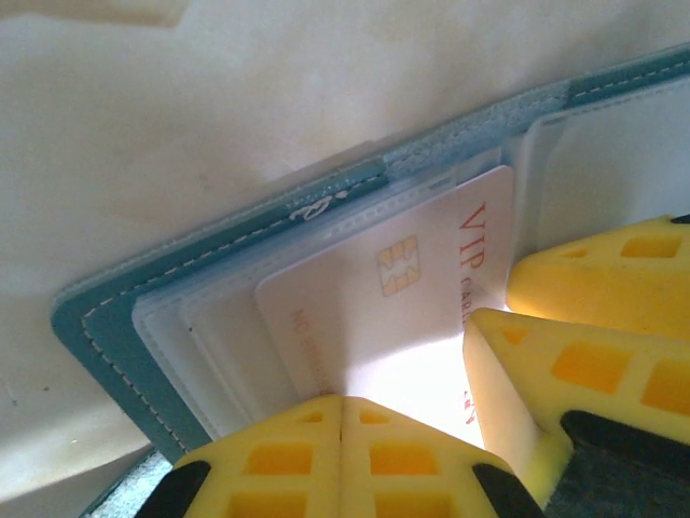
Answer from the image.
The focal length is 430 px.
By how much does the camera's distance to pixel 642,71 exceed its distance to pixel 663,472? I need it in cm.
4.2 centimetres
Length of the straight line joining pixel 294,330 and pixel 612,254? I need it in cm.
7.0 centimetres
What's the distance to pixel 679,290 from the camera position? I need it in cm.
7.9 centimetres
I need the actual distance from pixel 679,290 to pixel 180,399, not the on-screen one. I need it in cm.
9.4 centimetres
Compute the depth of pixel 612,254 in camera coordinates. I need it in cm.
9.0 centimetres
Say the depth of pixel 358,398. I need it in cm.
8.7 centimetres
